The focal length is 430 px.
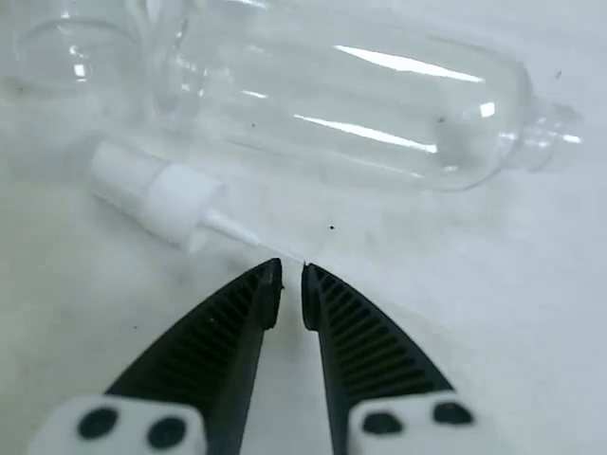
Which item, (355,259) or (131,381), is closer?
(131,381)

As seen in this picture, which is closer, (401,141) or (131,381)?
(131,381)

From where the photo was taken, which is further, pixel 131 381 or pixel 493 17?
pixel 493 17

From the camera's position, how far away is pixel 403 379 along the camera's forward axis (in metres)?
0.089

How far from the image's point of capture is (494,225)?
14.6 cm

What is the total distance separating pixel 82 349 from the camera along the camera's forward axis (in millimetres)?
138

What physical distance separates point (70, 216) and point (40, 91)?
0.046m

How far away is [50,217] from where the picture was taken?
145 millimetres

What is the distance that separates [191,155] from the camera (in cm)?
14.9

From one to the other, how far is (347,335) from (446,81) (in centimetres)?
10.1

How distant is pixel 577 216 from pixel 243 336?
11.9 cm

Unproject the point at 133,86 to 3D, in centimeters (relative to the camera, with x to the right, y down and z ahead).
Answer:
(-6.3, -5.0, 15.1)

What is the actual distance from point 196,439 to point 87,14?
15.1 centimetres

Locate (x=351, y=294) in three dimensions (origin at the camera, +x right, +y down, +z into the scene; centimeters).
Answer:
(1.1, 1.9, 12.0)

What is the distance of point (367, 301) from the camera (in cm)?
11.7

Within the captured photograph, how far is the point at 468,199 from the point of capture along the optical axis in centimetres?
14.7

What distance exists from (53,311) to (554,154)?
17.7 cm

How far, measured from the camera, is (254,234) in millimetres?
145

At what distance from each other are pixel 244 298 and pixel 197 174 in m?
0.049

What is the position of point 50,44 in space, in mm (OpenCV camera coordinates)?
(-92, -65, 151)

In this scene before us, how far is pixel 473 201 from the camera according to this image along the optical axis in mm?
147
